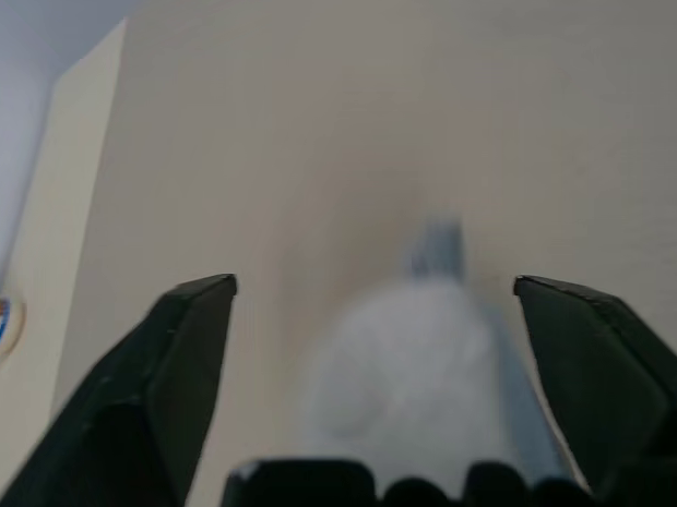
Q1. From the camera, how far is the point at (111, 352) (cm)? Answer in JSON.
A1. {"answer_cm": 6.6}

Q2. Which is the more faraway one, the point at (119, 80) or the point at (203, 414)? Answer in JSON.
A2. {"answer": "point at (119, 80)"}

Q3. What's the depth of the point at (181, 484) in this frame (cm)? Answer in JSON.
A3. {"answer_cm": 6.7}

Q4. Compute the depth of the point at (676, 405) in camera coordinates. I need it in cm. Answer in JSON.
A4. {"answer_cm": 5.8}

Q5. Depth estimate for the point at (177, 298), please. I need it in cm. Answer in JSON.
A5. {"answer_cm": 7.8}

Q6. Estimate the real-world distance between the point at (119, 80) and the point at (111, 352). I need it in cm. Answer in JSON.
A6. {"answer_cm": 53.9}

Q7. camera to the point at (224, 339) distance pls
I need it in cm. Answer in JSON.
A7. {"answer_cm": 9.4}

